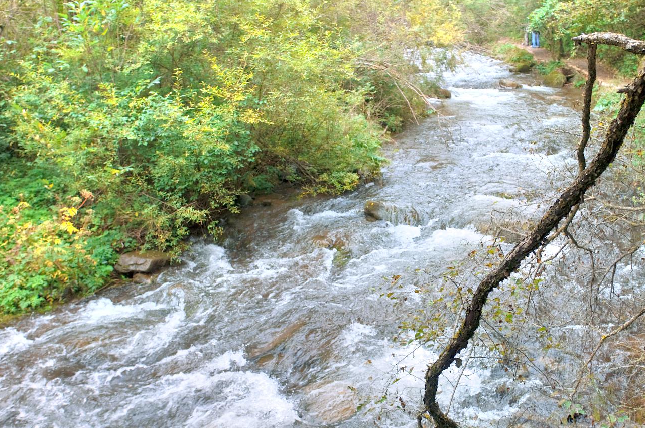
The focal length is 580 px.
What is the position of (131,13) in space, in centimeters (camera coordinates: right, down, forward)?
(-333, -355, 1061)

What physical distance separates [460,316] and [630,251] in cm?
104

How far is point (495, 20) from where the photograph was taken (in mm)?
27584

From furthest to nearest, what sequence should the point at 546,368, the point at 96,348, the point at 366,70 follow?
1. the point at 366,70
2. the point at 96,348
3. the point at 546,368

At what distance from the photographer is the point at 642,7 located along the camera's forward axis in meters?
13.7

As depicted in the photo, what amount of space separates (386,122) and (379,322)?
913 centimetres

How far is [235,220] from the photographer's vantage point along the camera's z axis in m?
10.9

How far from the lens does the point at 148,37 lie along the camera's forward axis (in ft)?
34.4

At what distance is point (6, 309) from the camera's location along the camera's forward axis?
8288 millimetres

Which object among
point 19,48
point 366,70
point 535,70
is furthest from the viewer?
point 535,70

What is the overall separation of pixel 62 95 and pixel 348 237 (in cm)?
517

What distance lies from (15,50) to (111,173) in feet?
12.8

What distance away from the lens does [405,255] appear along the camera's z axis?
9.00 m

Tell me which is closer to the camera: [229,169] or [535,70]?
[229,169]

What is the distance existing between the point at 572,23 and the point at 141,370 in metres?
12.1

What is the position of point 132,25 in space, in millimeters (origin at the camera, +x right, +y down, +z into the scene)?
(-3317, -3332, 10604)

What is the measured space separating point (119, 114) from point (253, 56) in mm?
2583

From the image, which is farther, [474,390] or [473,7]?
[473,7]

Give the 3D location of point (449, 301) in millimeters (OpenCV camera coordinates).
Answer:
(1340, 914, 5918)

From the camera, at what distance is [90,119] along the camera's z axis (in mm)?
9374

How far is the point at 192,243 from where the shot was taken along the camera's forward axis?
10.1 m

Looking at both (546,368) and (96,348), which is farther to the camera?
(96,348)

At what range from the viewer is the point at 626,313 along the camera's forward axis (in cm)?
634
